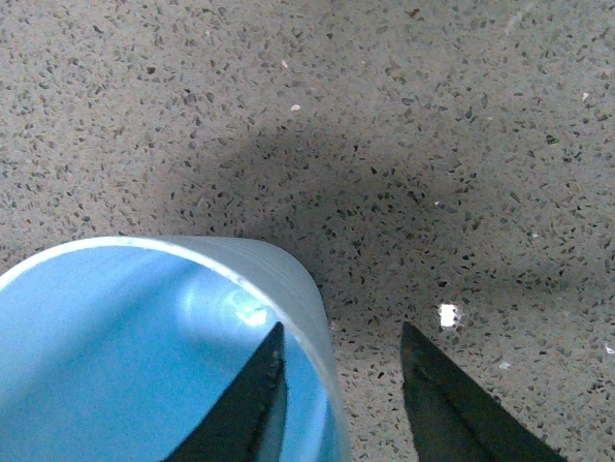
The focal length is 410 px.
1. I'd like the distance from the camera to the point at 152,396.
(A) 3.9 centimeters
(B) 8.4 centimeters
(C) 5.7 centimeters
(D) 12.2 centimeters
(D)
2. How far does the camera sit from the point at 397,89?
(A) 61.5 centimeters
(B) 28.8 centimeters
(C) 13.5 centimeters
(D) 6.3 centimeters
(C)
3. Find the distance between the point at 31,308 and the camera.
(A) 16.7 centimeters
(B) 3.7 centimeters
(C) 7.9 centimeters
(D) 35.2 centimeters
(C)
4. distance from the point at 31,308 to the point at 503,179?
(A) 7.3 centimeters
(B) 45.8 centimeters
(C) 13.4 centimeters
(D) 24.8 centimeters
(C)
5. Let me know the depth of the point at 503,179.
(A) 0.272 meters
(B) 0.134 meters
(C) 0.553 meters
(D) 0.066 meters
(B)
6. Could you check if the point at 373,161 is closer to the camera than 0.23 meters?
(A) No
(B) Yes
(B)
